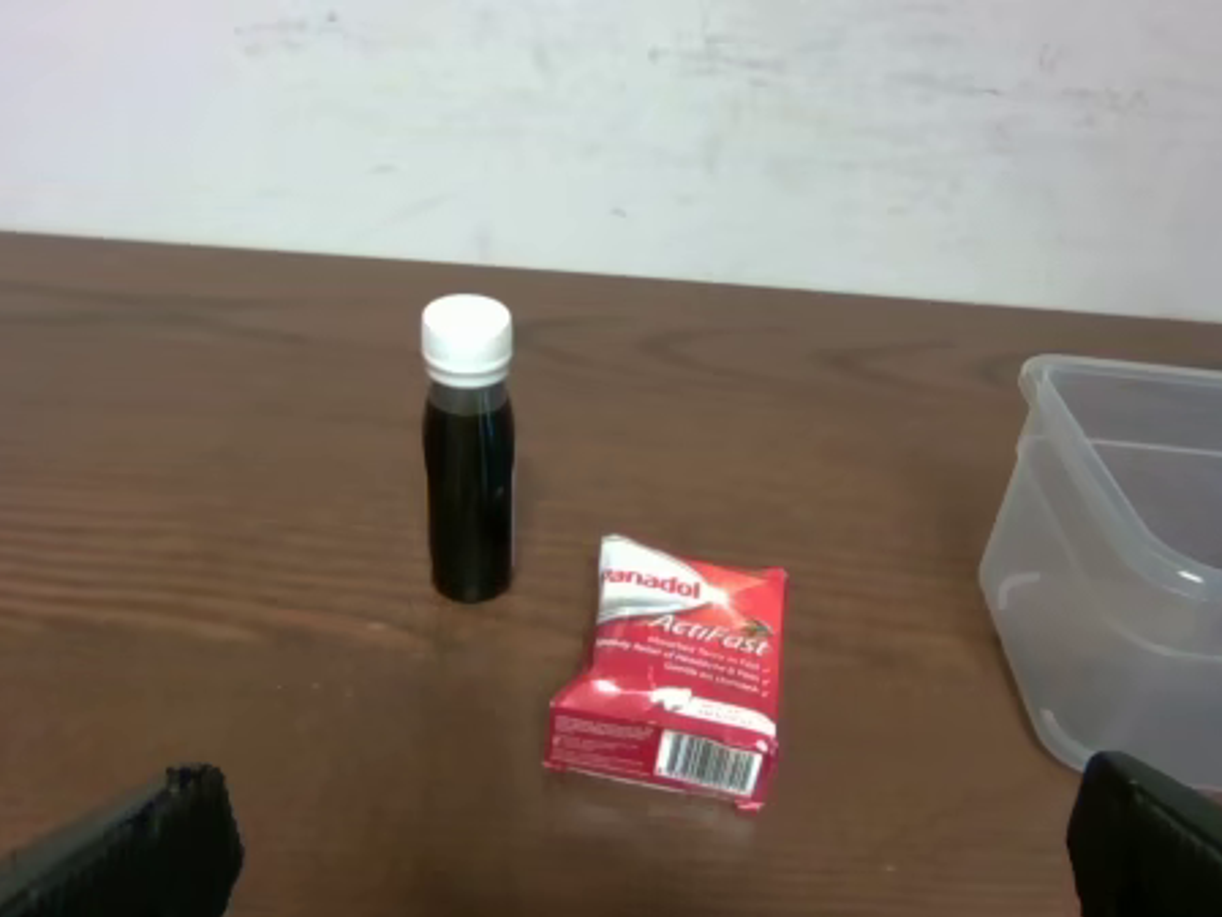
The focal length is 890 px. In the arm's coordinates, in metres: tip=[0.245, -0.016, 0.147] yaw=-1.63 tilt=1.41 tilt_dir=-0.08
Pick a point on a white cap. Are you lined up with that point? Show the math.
White cap: pixel (466, 322)
Where the gripper would land, going straight down: below the picture
Error right in the picture ≈ -0.049 m
Error up in the picture ≈ 0.204 m
Picture right, in the arm's axes = (cos(yaw), sin(yaw)) = (cos(-1.63), sin(-1.63)) = (-0.059, -0.998)
Picture up, in the arm's axes = (-sin(yaw), cos(yaw)) = (0.998, -0.059)
Move = error right × picture right + error up × picture up = -0.049 × (-0.059, -0.998) + 0.204 × (0.998, -0.059) = (0.206, 0.037) m
Target = tip + move = (0.245, -0.016) + (0.206, 0.037) = (0.451, 0.021) m
Distance to move = √(0.206² + 0.037²) = 0.209 m
Lined up (within 0.02 m)? 0.209 ≥ 0.02, so no
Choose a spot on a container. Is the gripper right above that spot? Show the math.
Container: pixel (1185, 466)
Where the gripper would land, going straight down: below the picture
Error right in the picture ≈ 0.221 m
Error up in the picture ≈ 0.222 m
Picture right, in the arm's axes = (cos(yaw), sin(yaw)) = (cos(-1.63), sin(-1.63)) = (-0.059, -0.998)
Picture up, in the arm's axes = (-sin(yaw), cos(yaw)) = (0.998, -0.059)
Move = error right × picture right + error up × picture up = 0.221 × (-0.059, -0.998) + 0.222 × (0.998, -0.059) = (0.209, -0.234) m
Target = tip + move = (0.245, -0.016) + (0.209, -0.234) = (0.454, -0.250) m
Distance to move = √(0.209² + (-0.234)²) = 0.314 m
Lined up (within 0.02 m)? 0.314 ≥ 0.02, so no
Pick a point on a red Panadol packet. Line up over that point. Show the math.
Red Panadol packet: pixel (665, 717)
Where the gripper would land, going straight down: below the picture
Error right in the picture ≈ 0.024 m
Error up in the picture ≈ 0.120 m
Picture right, in the arm's axes = (cos(yaw), sin(yaw)) = (cos(-1.63), sin(-1.63)) = (-0.059, -0.998)
Picture up, in the arm's axes = (-sin(yaw), cos(yaw)) = (0.998, -0.059)
Move = error right × picture right + error up × picture up = 0.024 × (-0.059, -0.998) + 0.120 × (0.998, -0.059) = (0.118, -0.031) m
Target = tip + move = (0.245, -0.016) + (0.118, -0.031) = (0.363, -0.047) m
Distance to move = √(0.118² + (-0.031)²) = 0.122 m
Lined up already (within 0.02 m)? 0.122 ≥ 0.02, so no
